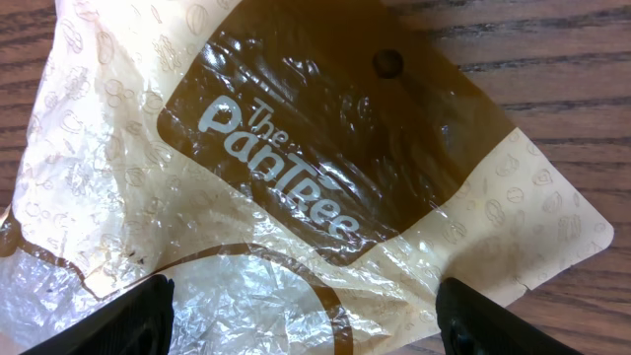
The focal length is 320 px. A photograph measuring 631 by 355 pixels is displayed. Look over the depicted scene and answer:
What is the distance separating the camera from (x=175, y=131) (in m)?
0.093

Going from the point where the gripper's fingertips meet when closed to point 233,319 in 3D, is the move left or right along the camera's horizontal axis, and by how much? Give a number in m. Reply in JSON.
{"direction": "left", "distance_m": 0.026}

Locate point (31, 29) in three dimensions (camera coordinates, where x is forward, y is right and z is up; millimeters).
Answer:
(105, -93, 49)

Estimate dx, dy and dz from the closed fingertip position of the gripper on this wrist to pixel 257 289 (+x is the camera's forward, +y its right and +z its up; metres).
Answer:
(0.008, -0.018, -0.002)

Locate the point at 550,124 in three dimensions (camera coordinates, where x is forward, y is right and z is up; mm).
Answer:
(81, 61, 13)

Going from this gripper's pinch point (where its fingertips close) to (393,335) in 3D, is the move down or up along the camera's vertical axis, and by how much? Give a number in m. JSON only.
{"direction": "down", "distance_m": 0.017}

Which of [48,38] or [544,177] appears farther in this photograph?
[48,38]

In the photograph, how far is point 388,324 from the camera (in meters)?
0.102

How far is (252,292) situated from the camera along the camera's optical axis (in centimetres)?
10.4

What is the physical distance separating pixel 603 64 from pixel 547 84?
1.2 cm

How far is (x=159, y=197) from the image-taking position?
0.099 meters

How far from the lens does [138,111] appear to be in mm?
93

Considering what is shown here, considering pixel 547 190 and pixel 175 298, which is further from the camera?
pixel 175 298

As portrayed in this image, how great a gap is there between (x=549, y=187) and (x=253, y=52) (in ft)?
0.284

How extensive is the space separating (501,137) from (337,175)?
44mm

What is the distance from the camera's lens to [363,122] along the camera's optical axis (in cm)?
8.6

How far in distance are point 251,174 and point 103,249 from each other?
5.7 centimetres

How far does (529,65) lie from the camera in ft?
0.255

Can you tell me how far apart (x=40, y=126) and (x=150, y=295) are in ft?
0.212

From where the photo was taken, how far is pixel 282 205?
95 millimetres

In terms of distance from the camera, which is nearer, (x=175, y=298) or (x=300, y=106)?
(x=300, y=106)

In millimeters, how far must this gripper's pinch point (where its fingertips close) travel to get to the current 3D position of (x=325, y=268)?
9

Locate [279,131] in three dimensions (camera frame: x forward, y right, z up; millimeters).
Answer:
(89, -9, 12)

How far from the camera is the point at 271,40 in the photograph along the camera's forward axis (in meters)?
0.083

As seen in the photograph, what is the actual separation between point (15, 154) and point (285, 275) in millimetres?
120
